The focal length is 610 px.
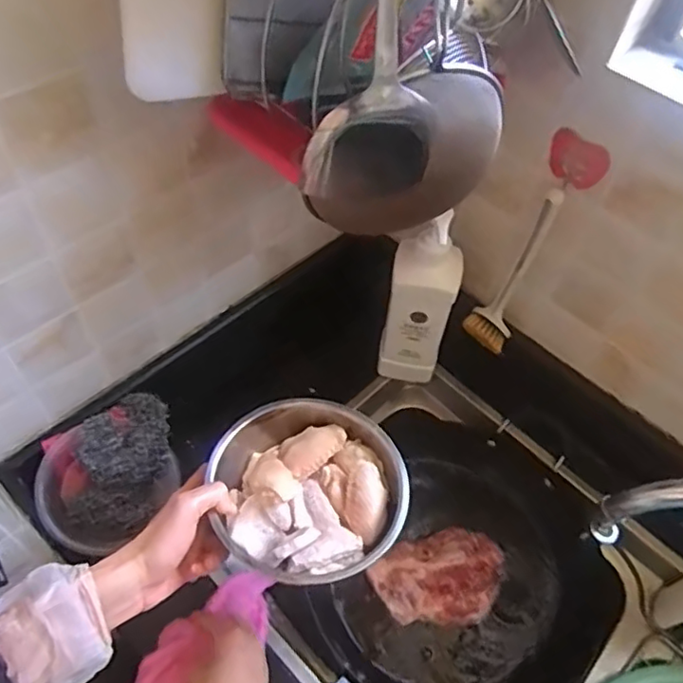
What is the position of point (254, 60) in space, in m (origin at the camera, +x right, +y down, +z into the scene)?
(-0.065, -0.212, 0.456)

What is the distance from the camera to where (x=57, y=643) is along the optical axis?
414mm

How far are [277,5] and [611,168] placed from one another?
351 mm

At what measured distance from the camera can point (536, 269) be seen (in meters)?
0.725

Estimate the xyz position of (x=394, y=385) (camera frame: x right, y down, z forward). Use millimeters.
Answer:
(77, 65, 885)

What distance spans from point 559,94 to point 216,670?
630mm

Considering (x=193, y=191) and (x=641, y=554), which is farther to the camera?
(x=641, y=554)

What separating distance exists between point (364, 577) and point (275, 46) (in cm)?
59.8

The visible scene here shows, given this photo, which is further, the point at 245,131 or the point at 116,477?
the point at 116,477

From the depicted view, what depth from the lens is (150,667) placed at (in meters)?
0.600

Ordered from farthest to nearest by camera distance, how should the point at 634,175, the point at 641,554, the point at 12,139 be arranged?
the point at 641,554
the point at 634,175
the point at 12,139

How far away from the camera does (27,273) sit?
52.3cm

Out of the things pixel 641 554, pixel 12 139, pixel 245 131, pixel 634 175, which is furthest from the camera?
pixel 641 554

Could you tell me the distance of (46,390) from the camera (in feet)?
2.087

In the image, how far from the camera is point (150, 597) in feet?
1.559

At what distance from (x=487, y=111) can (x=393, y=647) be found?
601 millimetres

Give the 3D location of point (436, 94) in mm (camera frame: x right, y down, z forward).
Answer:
(68, -175, 430)

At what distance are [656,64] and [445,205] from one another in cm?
23.1

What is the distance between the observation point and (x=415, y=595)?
74.3 centimetres

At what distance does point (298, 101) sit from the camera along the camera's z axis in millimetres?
496

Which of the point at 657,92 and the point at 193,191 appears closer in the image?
the point at 657,92

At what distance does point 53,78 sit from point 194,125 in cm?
13.8

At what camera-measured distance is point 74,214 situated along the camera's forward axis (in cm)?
52.2
